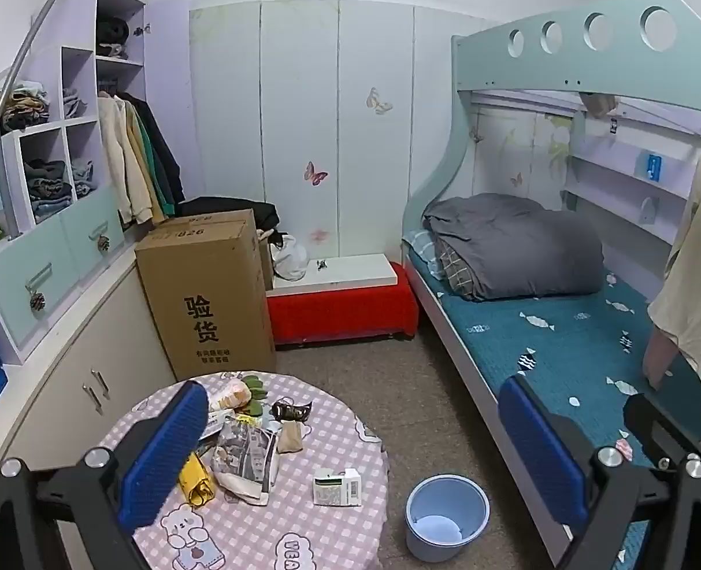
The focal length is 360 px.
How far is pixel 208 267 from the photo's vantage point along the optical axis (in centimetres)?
122.7

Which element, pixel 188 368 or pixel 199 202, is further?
pixel 199 202

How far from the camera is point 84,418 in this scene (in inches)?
29.46

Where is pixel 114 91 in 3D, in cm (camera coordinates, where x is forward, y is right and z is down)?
(130.6, -119.7, -97.8)

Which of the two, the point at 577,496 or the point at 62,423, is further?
the point at 62,423

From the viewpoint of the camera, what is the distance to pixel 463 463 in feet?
4.091

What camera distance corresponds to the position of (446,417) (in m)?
1.477

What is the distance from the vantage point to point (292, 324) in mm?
1809

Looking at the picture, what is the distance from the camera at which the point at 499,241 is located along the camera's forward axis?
1.513 metres

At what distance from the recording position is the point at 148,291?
123.8 cm

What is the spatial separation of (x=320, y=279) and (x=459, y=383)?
884mm

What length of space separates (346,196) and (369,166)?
207 millimetres

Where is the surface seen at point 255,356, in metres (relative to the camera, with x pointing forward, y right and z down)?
(1.462, -0.407, 0.305)

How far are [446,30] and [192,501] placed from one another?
217.7 cm

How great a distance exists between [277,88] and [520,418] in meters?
1.867

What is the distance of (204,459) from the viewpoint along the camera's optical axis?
0.553 metres

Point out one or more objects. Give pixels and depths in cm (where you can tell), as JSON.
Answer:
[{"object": "yellow packet", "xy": [195, 482], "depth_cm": 46.1}, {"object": "clear plastic wrapper", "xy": [245, 453]}, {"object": "bed", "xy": [567, 335], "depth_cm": 126.6}, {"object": "white-and-green carton", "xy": [337, 486], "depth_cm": 47.9}, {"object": "dark crumpled wrapper", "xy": [292, 410], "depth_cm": 64.4}, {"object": "blue bucket", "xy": [445, 518], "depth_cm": 102.8}]
